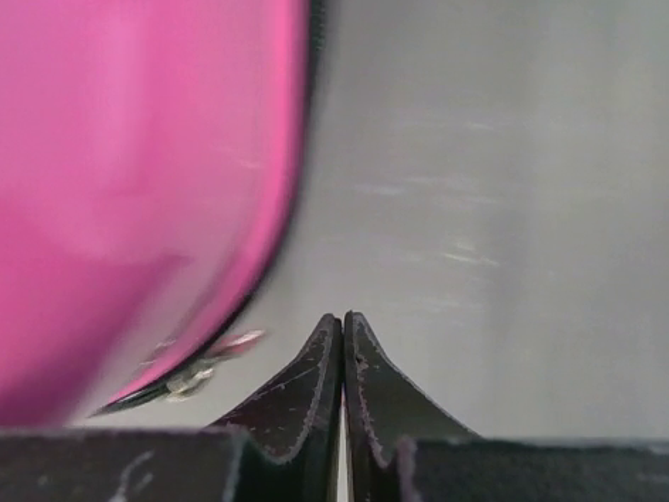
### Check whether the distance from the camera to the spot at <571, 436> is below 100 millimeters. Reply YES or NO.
NO.

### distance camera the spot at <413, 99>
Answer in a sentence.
The estimated depth of the spot at <413, 99> from the camera is 242 millimeters.

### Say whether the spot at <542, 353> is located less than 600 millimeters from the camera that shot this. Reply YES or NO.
YES.

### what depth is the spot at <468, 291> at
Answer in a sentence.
The estimated depth of the spot at <468, 291> from the camera is 249 millimeters.

